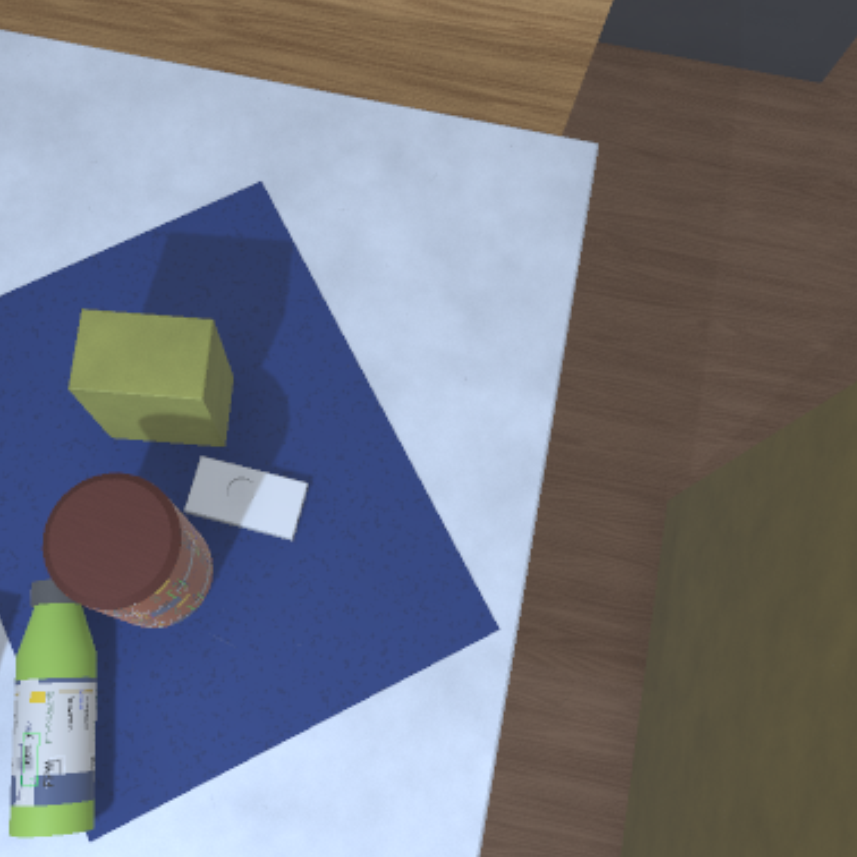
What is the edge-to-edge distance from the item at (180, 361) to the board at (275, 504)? about 8 millimeters
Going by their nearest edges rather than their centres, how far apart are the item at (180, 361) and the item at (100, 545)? about 47 millimeters
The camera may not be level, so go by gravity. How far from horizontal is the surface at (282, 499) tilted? about 0°
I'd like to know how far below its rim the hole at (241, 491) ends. about 4 millimeters
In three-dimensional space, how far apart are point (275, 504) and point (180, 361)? about 115 millimeters
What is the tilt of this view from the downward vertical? about 17°
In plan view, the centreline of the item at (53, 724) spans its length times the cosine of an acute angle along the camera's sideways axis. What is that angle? about 86°
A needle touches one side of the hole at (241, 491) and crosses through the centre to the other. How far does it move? about 17 millimeters
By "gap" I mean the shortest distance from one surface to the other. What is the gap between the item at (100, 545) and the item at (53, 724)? about 5 millimeters
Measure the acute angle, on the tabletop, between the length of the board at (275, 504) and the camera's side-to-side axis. about 13°
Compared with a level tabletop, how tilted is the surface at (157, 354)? about 0°
